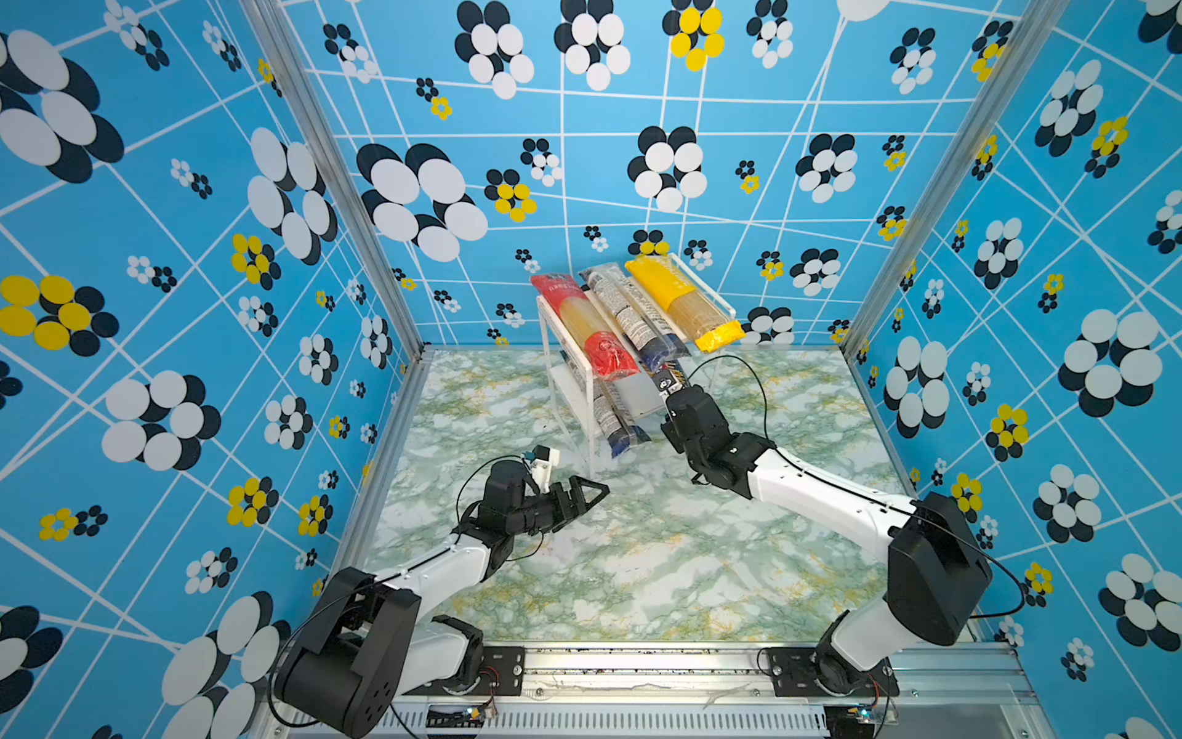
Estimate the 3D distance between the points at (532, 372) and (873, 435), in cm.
83.0
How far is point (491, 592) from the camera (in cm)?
83.6
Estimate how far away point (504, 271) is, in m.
1.091
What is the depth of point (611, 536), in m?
0.903
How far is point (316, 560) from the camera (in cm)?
86.1
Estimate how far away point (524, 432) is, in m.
1.059
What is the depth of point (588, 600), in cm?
82.6
